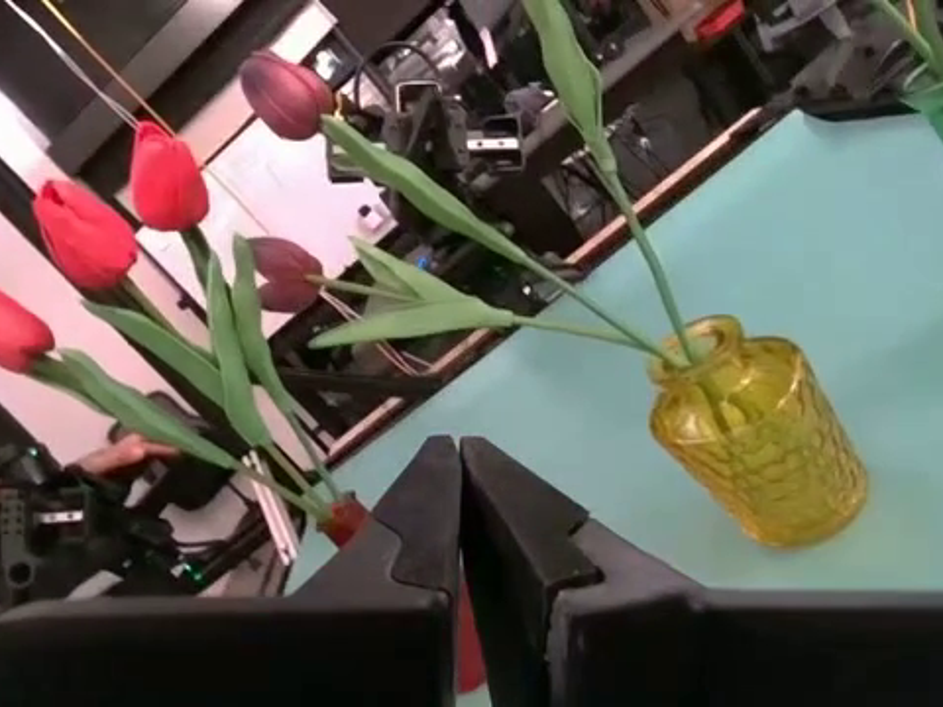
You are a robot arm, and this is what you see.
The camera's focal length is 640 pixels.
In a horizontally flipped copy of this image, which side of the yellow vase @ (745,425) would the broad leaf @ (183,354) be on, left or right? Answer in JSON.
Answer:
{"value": "right"}
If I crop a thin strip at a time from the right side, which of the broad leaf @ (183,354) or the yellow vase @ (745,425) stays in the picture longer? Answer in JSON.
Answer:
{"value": "the broad leaf"}
